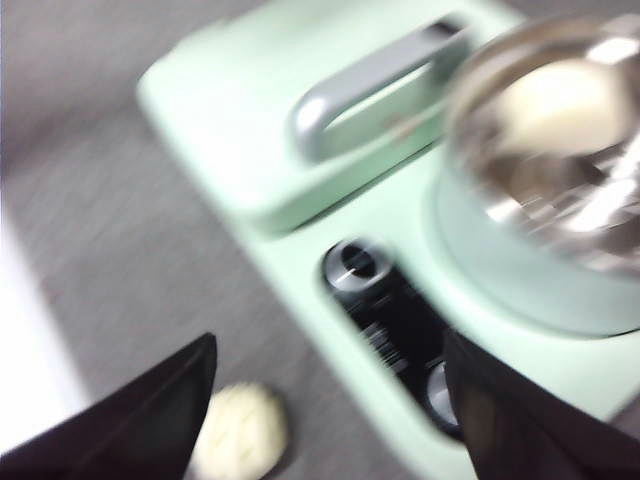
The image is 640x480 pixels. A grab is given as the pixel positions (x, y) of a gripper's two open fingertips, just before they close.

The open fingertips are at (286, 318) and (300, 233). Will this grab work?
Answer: No

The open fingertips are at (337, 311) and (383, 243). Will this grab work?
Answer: No

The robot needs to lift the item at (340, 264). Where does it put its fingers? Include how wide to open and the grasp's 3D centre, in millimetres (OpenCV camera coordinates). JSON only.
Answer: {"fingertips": [[354, 233], [362, 319]], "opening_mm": 55, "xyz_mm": [18, 21, 266]}

